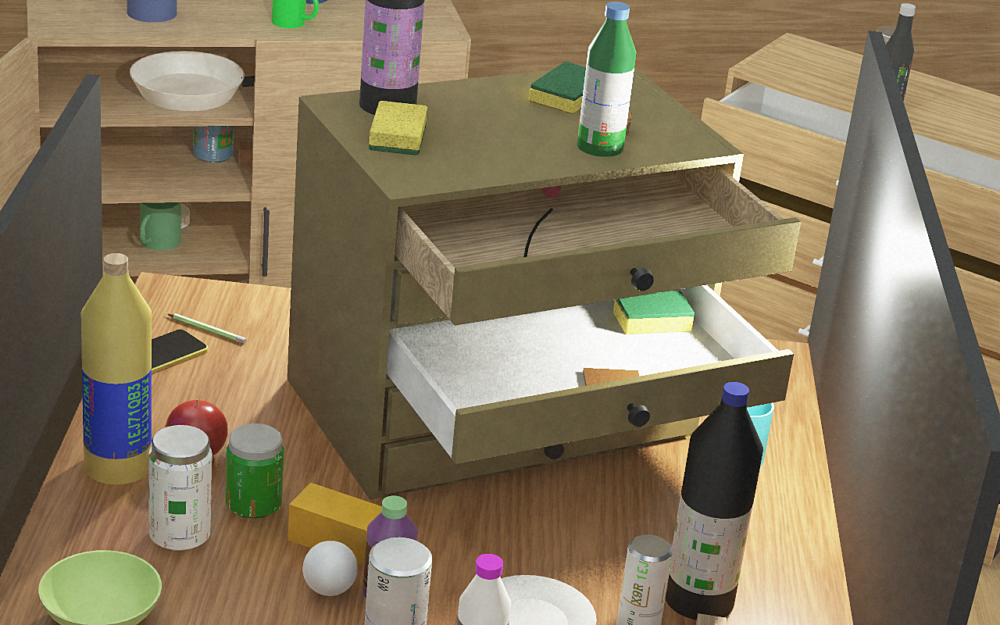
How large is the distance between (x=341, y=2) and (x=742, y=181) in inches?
39.35

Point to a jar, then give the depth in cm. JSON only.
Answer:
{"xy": [254, 470], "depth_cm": 246.4}

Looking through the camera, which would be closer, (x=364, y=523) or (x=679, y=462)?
(x=364, y=523)

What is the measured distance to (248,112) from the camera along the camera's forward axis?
408.1 cm

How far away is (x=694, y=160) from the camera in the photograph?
2.53m

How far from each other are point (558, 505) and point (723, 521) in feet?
1.05

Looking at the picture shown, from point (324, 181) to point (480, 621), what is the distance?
67.2 cm

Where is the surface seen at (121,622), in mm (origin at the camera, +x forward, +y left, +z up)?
(2240, 435, -356)

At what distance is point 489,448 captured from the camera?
2338 millimetres

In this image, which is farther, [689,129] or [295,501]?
[689,129]

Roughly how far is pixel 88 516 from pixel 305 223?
0.49 m

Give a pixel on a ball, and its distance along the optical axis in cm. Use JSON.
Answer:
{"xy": [330, 568], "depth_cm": 234.4}

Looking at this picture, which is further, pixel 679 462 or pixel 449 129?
pixel 679 462

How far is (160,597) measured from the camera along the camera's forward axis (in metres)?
2.35

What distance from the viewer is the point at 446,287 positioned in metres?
2.28

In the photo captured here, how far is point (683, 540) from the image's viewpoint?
2371 mm

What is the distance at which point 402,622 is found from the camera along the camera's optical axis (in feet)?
7.52

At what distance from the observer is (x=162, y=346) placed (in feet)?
9.31

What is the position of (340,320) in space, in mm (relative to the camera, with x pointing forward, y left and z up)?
(2568, 210, -11)
